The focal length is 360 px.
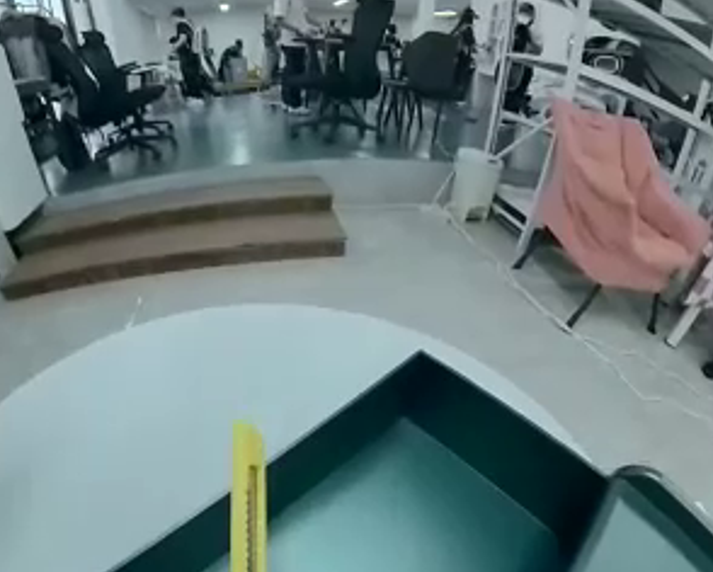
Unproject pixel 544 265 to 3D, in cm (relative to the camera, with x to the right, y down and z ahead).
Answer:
(122.9, -17.9, 248.9)

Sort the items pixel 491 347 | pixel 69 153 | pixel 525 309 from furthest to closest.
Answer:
1. pixel 69 153
2. pixel 525 309
3. pixel 491 347

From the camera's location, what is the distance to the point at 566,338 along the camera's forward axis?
184.4cm

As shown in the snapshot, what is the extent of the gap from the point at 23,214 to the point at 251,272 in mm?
1530

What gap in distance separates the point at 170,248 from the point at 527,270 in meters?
2.113

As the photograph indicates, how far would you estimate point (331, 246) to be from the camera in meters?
2.110

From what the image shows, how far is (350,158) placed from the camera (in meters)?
2.741

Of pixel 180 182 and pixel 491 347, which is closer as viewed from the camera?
pixel 491 347

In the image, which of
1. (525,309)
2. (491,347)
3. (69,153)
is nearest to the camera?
(491,347)

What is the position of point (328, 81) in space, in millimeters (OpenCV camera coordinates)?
(-161, -1752, 3178)

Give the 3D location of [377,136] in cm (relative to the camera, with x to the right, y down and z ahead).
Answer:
(21.5, -133.5, 346.4)

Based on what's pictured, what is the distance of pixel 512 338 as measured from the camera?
175.5cm

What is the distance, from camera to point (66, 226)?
1875 mm

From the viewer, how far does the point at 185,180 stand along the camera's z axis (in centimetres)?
236.8

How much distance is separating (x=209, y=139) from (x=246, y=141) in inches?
16.23

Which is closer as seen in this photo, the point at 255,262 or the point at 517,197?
the point at 255,262

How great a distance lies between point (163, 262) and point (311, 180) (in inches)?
45.51

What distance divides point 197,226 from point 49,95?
93.63 inches

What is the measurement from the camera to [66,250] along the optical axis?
1830 mm

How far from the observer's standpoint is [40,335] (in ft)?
4.456

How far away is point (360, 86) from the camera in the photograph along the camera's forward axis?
323.3cm

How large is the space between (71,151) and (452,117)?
4298 mm

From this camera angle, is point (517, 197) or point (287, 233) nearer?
point (287, 233)
